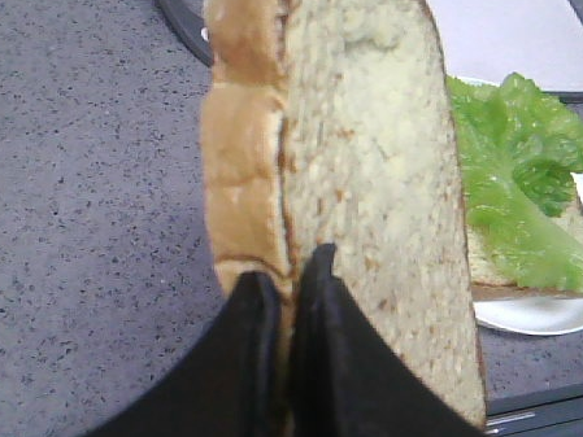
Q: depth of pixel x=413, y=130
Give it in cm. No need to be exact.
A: 16 cm or so.
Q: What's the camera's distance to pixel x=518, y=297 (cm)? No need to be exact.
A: The camera is 37 cm from pixel x=518, y=297.
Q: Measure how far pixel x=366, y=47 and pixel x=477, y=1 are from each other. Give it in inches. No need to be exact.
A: That's roughly 16 in.
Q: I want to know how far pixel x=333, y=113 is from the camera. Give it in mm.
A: Maybe 134 mm.
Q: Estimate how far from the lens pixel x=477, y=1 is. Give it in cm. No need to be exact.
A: The depth is 51 cm.
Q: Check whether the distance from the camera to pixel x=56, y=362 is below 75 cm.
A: Yes.
